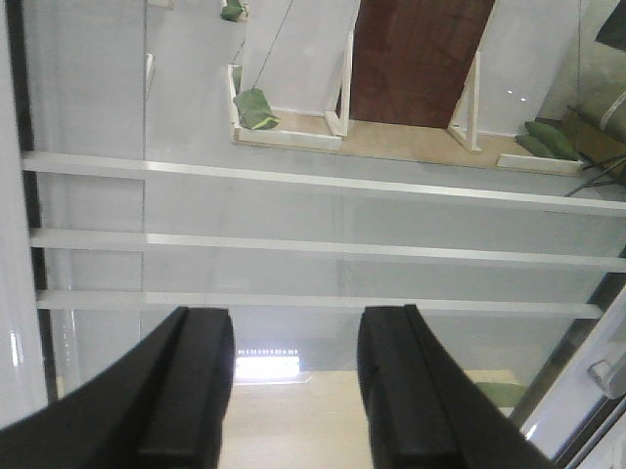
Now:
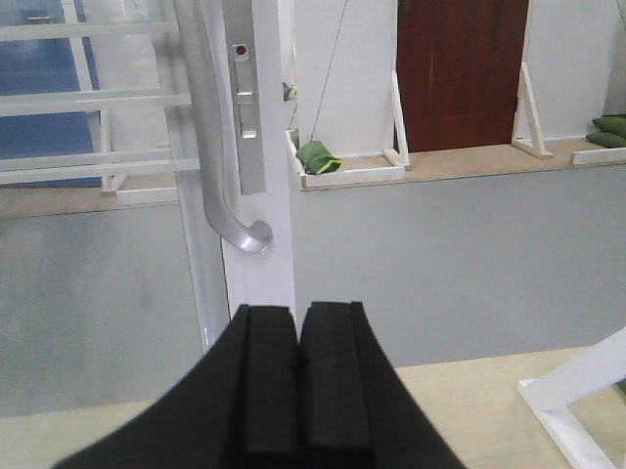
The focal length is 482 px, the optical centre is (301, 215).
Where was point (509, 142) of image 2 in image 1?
[445, 127]
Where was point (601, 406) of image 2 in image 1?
hidden
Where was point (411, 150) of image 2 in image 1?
[351, 117]
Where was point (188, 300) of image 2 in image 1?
hidden
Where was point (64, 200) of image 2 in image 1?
out of view
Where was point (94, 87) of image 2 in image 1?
out of view
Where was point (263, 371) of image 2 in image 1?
on the gripper
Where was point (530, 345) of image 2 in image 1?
hidden
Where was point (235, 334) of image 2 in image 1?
on the gripper
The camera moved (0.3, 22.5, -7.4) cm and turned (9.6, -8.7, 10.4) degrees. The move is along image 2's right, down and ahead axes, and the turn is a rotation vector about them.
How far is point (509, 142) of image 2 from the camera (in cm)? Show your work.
Match in image 1: (445, 127)
Lens distortion: small
With the camera's turn undone = (445, 127) rotated by (-9.6, 8.7, -10.4) degrees = (513, 174)
Parallax in y = 174 - 142 = 32 px
Pixels from centre = 174 - 215 = -41 px
Depth = (focal length · move down - pixels from centre · move ahead) / parallax = (482 · 22.5 - (-41) · (-7.4)) / 32 = (10845 - 303.4) / 32 = 10541.6 / 32 = 329.4 cm
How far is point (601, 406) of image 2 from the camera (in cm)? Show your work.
Match in image 1: hidden, so can't triangulate
Depth ≈ 122.8 cm
